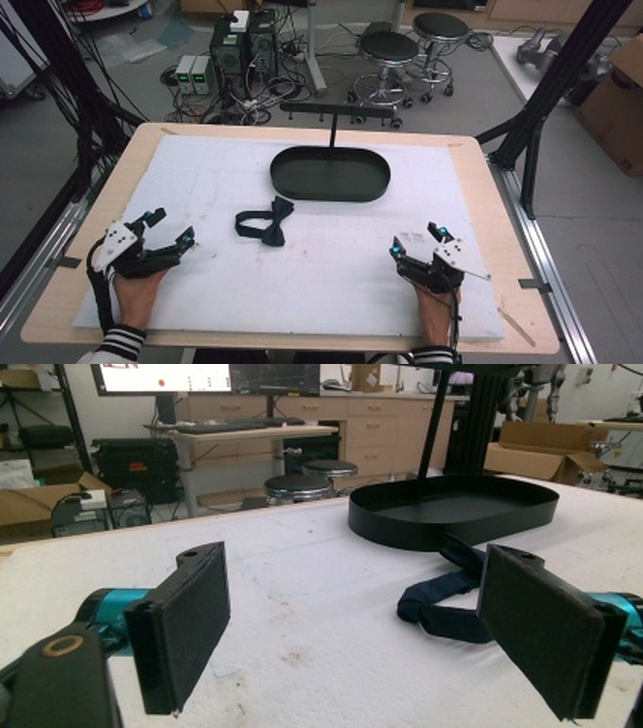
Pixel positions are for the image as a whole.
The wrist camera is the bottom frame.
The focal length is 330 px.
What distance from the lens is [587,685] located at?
2.55 inches

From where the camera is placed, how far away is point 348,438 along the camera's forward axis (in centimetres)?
290.0

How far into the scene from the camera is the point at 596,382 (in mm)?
3132

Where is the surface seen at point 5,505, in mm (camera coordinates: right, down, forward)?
(-1837, -234, 1899)

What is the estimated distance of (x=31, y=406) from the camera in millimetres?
2405

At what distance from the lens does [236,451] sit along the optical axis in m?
2.566

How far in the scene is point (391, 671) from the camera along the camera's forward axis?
182mm

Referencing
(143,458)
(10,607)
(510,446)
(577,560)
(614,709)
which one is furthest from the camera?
(143,458)

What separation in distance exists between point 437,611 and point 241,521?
0.268 m

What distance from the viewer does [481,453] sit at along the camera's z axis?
5.787 ft

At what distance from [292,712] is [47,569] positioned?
0.871ft

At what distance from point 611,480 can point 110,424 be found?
4837 mm

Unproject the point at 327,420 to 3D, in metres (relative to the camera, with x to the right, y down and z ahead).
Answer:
(0.055, -1.054, 2.766)

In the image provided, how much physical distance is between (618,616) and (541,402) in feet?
12.845

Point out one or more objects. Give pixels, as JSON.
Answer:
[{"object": "tray", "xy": [455, 516]}, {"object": "bow tie", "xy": [443, 604]}]

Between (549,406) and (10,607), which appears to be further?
(549,406)

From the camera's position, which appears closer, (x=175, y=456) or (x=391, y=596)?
(x=391, y=596)

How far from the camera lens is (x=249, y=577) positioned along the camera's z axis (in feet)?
0.910
